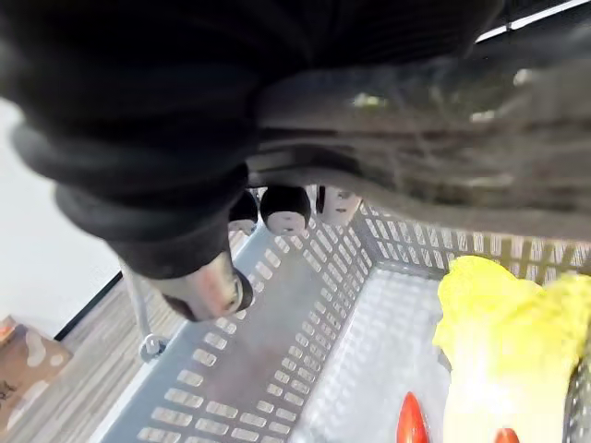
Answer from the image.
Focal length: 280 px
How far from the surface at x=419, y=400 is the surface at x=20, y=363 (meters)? Estimated: 1.55 meters.
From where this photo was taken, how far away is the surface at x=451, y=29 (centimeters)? Its depth is about 6 centimeters.
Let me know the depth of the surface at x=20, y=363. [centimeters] Maybe 112 centimeters.
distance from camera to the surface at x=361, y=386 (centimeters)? Estimated at 30 centimeters.
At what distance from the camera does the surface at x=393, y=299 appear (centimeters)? It's 31 centimeters away.
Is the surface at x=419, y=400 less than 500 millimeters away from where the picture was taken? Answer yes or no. Yes
